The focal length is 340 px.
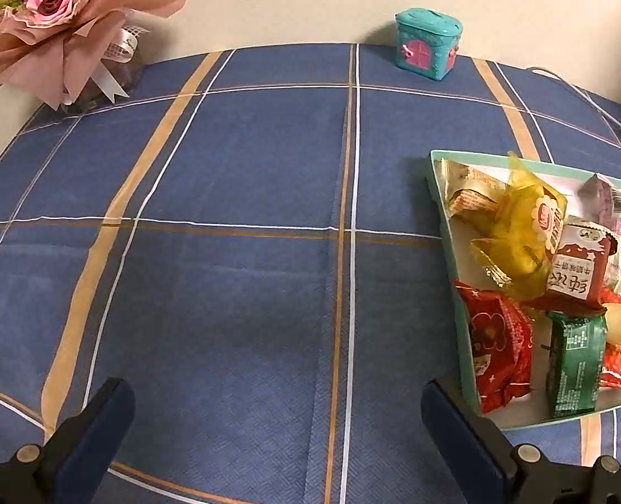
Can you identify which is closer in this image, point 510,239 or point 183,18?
point 510,239

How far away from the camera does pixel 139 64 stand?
0.497m

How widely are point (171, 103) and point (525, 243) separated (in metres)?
0.446

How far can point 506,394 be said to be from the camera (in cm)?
17.8

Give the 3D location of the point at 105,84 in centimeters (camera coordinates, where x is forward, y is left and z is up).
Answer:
(39.7, 29.3, 25.9)

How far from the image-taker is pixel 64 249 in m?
0.290

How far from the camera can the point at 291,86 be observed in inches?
16.08

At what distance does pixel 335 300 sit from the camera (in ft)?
0.806

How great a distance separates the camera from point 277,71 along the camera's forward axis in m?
0.436

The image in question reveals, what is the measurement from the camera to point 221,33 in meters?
0.480

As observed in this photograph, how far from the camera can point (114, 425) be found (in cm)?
7.6

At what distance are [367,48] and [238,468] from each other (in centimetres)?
56.1

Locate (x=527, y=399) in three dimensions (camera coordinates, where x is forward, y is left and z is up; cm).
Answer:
(19.2, -15.9, -10.0)

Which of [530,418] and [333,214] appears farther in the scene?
[333,214]

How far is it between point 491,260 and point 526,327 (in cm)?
4.9

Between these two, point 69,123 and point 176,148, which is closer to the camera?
point 176,148

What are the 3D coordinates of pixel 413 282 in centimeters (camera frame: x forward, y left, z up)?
(25.0, -7.8, -2.2)

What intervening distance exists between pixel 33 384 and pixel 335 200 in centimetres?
32.0

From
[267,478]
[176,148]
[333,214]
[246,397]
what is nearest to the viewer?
[267,478]

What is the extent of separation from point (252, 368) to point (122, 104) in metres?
0.458

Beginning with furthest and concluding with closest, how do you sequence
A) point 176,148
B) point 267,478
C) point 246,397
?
point 176,148, point 246,397, point 267,478

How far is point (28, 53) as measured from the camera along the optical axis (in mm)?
271

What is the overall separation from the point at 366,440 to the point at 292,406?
0.053m
